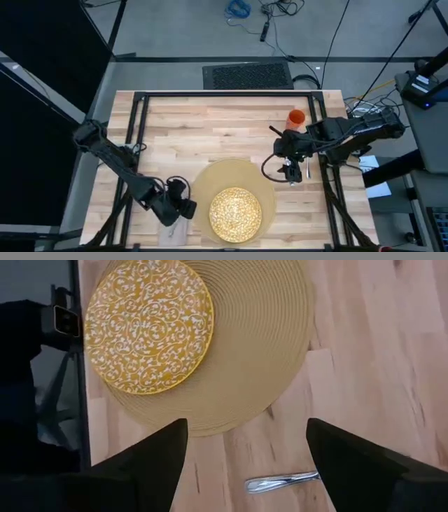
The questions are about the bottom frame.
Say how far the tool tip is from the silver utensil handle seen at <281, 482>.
245 mm

